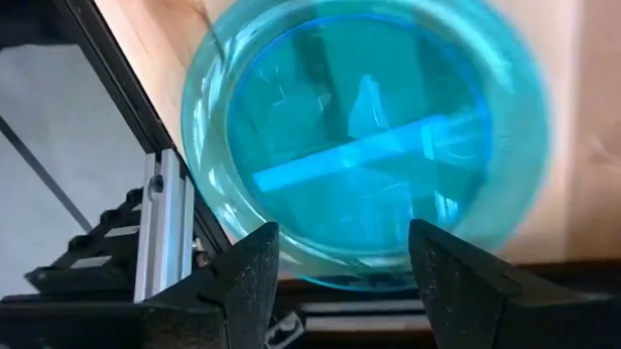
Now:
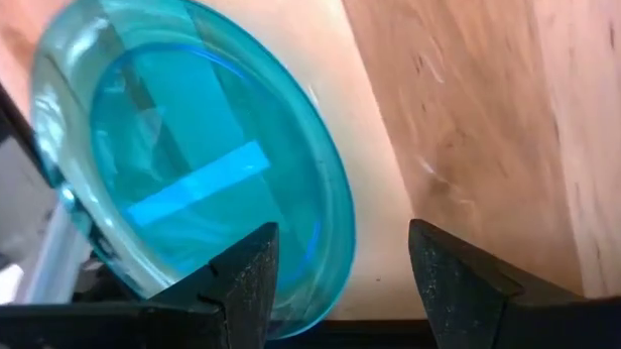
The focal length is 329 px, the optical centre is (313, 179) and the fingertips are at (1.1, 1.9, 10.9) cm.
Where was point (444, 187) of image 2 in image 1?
[602, 160]
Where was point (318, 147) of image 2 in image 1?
[505, 124]
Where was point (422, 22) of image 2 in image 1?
out of view
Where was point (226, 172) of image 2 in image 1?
[392, 143]
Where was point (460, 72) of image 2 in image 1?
out of view
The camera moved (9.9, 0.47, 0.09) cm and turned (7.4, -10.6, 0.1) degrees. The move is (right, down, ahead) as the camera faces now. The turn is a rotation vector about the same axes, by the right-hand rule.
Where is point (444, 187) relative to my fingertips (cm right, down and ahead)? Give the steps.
Match in image 1: (602, 160)
Lens distortion: small
Corrected for the turn = (602, 160) rotated by (-7.4, 10.6, -0.1) degrees = (733, 203)
Disparity in x = 733 − 444 = 289 px
Pixels from centre = 733 − 313 = 420 px
Depth = (focal length × move right − pixels from centre × move ahead) / disparity = (329 × 9.9 − 420 × 0.09) / 289 = (3257.1 − 37.8) / 289 = 3219.3 / 289 = 11.1 cm
Right of the camera = (x − centre x) × depth / focal length = (444 − 313) × 11.1 / 329 = 4.4 cm
Down from the camera = (y − centre y) × depth / focal length = (187 − 179) × 11.1 / 329 = 0.3 cm
From the fingertips = (right, down, depth) − fingertips = (4.4, 0.3, 11.1) − (1.1, 1.9, 10.9) = (3.3, -1.6, 0.2) cm
Is that point where the fingertips would close? maybe
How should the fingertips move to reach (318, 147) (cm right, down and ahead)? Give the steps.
Match in image 1: (505, 124)
Lens distortion: small
Corrected for the turn = (505, 124) rotated by (-7.4, 10.6, -0.1) degrees = (594, 162)
Disparity in x = 594 − 318 = 276 px
Pixels from centre = 594 − 313 = 281 px
Depth = (focal length × move right − pixels from centre × move ahead) / disparity = (329 × 9.9 − 281 × 0.09) / 276 = (3257.1 − 25.29) / 276 = 3231.81 / 276 = 11.7 cm
Right of the camera = (x − centre x) × depth / focal length = (318 − 313) × 11.7 / 329 = 0.2 cm
Down from the camera = (y − centre y) × depth / focal length = (147 − 179) × 11.7 / 329 = -1.1 cm
From the fingertips = (right, down, depth) − fingertips = (0.2, -1.1, 11.7) − (1.1, 1.9, 10.9) = (-0.9, -3.0, 0.8) cm
Is that point where the fingertips would close? no
